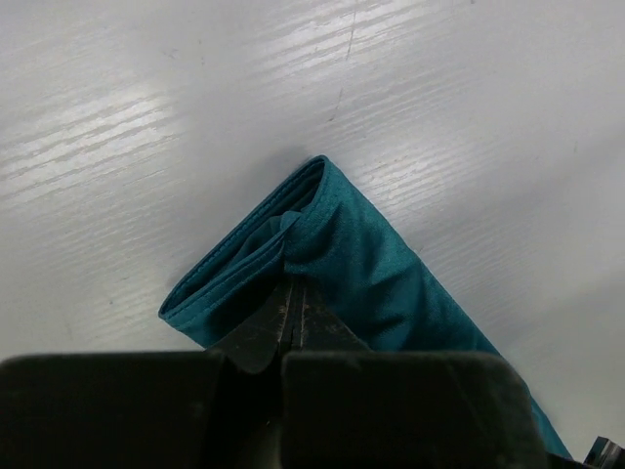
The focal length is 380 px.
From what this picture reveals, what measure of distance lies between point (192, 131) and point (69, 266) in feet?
0.22

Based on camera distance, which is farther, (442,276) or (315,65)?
(442,276)

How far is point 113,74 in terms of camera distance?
120mm

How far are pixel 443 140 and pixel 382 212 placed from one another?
38 mm

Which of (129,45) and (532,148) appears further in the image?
(532,148)

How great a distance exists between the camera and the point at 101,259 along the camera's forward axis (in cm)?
13.9

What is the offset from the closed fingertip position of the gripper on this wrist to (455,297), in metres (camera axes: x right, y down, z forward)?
(0.074, 0.012, 0.035)

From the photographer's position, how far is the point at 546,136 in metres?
0.17

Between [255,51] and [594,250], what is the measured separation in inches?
7.58

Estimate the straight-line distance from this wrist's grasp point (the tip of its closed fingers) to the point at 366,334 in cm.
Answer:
3.5

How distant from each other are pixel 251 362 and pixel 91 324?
0.11 m

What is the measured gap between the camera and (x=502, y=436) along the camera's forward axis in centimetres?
3.0

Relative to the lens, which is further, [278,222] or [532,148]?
[532,148]

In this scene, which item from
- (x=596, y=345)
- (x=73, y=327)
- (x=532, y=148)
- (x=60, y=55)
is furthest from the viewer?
(x=596, y=345)

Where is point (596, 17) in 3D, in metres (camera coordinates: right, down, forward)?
(0.114, -0.090, 0.154)

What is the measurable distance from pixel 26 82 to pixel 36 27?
1.6 cm

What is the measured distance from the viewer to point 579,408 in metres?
0.24

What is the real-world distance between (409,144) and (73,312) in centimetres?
14.5

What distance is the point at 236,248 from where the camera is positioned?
144 millimetres

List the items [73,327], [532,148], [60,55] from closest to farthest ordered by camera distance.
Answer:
[60,55] < [73,327] < [532,148]

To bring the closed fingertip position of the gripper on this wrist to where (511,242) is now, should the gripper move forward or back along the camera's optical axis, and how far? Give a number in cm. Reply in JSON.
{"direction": "forward", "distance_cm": 3.3}

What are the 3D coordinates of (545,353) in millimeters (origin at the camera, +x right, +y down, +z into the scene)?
(131, 64, 215)

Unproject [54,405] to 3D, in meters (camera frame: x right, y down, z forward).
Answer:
(-0.022, 0.014, 0.031)

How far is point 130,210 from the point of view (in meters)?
0.14

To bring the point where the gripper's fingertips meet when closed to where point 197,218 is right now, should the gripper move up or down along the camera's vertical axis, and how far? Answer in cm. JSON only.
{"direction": "up", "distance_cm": 2.4}

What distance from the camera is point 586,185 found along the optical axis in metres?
0.18

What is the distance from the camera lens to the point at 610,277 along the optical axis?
8.15 inches
